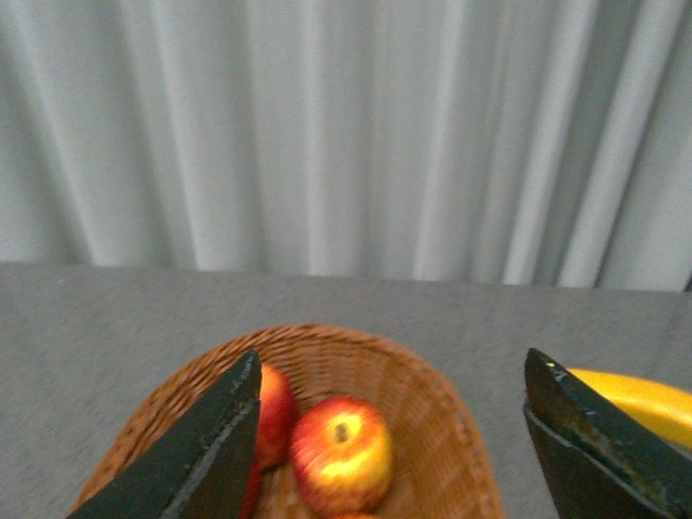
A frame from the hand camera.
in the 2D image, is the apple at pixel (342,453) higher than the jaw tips No
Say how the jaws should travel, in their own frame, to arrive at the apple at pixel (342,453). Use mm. 11 left; 163 down; 94 forward
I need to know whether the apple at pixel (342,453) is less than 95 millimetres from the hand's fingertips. No
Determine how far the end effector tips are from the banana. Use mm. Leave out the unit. 361
